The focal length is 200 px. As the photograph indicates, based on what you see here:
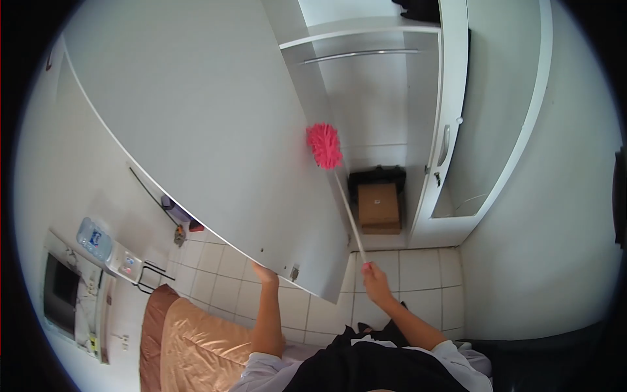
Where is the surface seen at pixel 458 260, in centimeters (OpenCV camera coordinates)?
(98.4, 45.1, 113.7)

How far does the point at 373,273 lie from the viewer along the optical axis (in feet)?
1.367

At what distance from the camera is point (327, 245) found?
2.907 ft

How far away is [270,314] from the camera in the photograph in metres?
0.394

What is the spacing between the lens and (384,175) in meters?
1.237

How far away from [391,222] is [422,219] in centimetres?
30.7

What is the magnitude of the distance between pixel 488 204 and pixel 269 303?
967 mm

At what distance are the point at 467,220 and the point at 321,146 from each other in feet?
2.815

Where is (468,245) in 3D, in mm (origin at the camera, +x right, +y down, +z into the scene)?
(942, 305, 1008)

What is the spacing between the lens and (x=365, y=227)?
1.280 meters

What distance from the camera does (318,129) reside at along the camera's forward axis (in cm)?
53.3

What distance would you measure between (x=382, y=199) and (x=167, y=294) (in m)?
1.613

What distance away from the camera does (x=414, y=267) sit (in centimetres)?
121.6

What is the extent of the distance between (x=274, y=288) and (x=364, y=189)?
98.1 cm

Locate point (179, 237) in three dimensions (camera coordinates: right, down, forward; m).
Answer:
(-1.752, 0.500, 1.983)

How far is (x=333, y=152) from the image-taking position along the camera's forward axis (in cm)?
51.7

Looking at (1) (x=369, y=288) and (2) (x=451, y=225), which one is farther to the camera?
(2) (x=451, y=225)

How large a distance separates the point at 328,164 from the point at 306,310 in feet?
3.749

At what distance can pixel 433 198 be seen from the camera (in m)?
0.747
